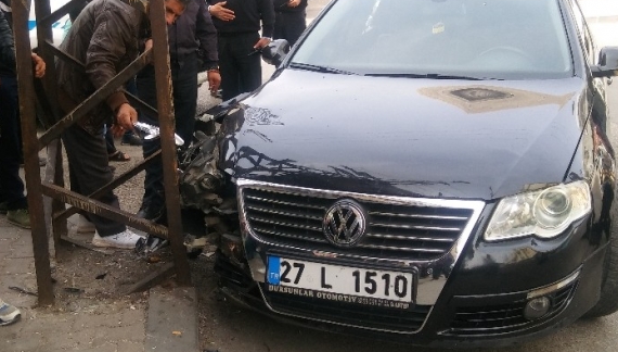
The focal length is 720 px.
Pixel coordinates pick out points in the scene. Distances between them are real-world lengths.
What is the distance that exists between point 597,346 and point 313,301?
137cm

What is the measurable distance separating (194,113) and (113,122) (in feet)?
2.99

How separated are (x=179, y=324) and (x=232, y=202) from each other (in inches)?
28.0

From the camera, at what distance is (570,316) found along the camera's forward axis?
9.35 ft

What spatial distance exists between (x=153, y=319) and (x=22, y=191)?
5.74ft

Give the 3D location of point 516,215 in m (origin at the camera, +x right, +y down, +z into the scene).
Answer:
(0.76, 0.14, 2.65)

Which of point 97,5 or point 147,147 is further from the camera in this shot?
point 147,147

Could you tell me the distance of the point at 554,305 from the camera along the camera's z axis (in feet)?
9.18

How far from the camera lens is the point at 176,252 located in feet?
11.7

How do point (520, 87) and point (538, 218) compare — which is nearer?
point (538, 218)

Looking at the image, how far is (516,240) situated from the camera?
104 inches

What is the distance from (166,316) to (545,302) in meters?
1.68

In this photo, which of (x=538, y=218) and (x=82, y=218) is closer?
(x=538, y=218)

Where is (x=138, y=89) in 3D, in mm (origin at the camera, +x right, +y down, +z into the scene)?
(-1048, -529, 4417)

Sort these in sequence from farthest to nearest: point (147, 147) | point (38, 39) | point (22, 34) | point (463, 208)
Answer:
point (147, 147) → point (38, 39) → point (22, 34) → point (463, 208)

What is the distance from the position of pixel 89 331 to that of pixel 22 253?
1.09 m

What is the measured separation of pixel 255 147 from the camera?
3035 millimetres

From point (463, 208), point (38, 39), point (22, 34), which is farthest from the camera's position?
point (38, 39)

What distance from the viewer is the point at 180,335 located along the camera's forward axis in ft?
10.6

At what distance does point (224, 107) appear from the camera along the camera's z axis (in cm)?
403

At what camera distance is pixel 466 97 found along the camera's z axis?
11.0 ft

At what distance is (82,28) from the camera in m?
3.81

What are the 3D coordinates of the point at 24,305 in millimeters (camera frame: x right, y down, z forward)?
(-1363, 620, 3484)
